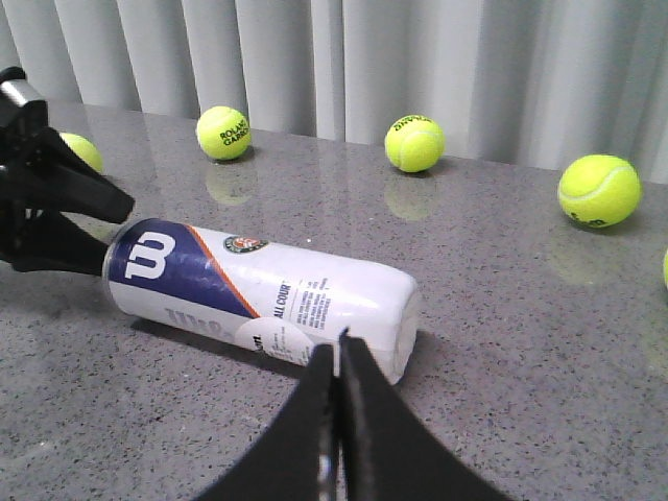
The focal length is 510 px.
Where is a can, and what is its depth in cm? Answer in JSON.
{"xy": [279, 300], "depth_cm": 30.7}
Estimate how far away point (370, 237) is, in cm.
49.1
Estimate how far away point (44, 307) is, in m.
0.413
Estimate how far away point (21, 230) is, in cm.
36.6
